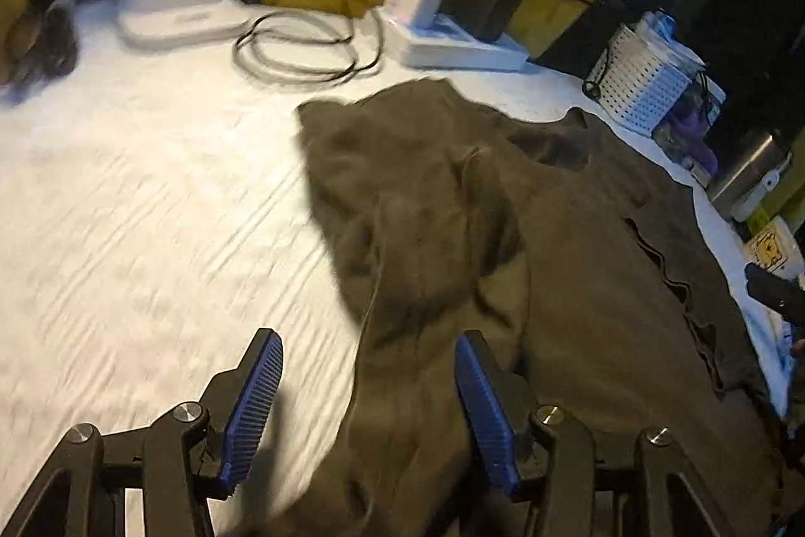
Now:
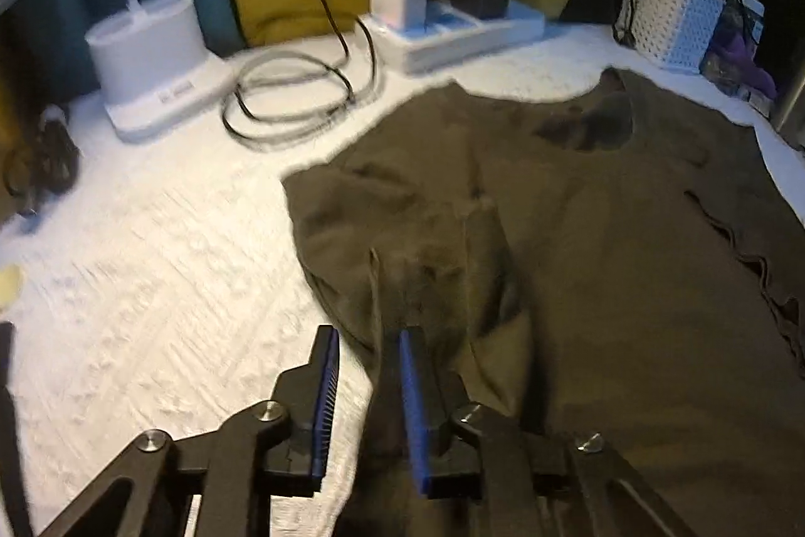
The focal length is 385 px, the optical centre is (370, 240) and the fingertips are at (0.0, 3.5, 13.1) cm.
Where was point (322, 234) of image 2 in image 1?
[340, 156]
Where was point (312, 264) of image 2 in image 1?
[329, 179]
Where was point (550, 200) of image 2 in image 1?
[518, 192]
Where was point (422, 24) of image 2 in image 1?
[426, 27]
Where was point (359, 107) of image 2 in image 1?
[360, 78]
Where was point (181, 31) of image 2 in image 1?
out of view
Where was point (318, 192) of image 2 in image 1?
[341, 119]
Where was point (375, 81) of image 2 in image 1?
[377, 62]
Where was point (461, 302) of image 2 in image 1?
[463, 239]
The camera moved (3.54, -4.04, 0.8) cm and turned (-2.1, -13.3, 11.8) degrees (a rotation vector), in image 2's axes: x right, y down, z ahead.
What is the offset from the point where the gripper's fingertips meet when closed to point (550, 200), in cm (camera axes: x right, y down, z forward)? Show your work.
Same point in image 1: (518, 192)
Lens distortion: small
Corrected for the turn = (518, 192) rotated by (2.1, 13.3, -11.8) degrees = (617, 127)
Disparity in y = 127 − 200 = -73 px
Pixels from centre = 127 − 240 = -113 px
Depth = (focal length × move down − pixels from centre × move ahead) / disparity = (385 × (-4.04) − (-113) × 0.8) / (-73) = (-1555.4 − (-90.4)) / (-73) = -1465 / (-73) = 20.1 cm
Right of the camera ≈ 10.2 cm
Down from the camera ≈ -2.3 cm
From the fingertips = (right, down, depth) − fingertips = (10.2, -2.3, 20.1) − (0.0, 3.5, 13.1) = (10.2, -5.8, 7.0) cm
Between the fingers? no
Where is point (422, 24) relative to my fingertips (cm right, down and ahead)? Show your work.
Same point in image 1: (426, 27)
Lens distortion: too large to triangulate
Depth ≈ 27.5 cm
Right of the camera ≈ 4.2 cm
Down from the camera ≈ -17.4 cm
From the fingertips = (right, down, depth) − fingertips = (4.2, -17.4, 27.5) − (0.0, 3.5, 13.1) = (4.2, -20.9, 14.4) cm
Between the fingers? no
